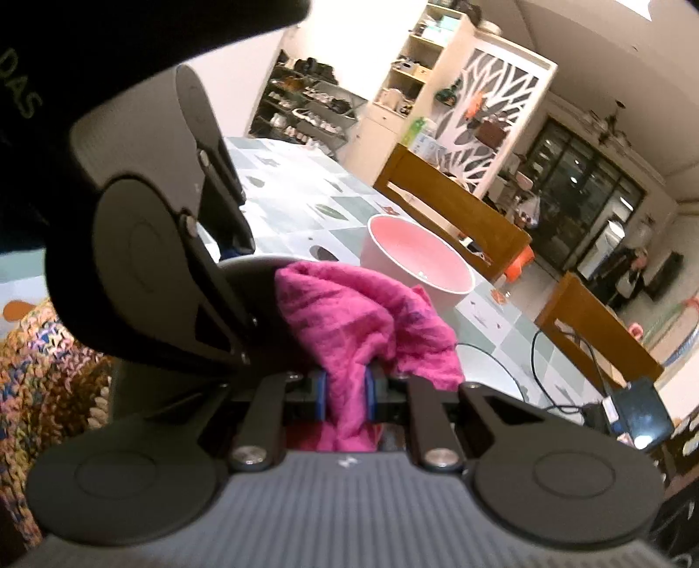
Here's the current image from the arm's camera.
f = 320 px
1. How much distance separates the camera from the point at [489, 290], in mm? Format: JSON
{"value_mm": 612}
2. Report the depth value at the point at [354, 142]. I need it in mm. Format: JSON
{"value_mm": 2888}
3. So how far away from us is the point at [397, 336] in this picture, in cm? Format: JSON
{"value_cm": 12.8}
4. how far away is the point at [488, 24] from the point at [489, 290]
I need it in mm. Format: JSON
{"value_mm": 3046}
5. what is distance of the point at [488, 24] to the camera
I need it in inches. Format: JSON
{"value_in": 83.3}
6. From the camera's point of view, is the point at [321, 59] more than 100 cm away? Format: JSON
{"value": true}
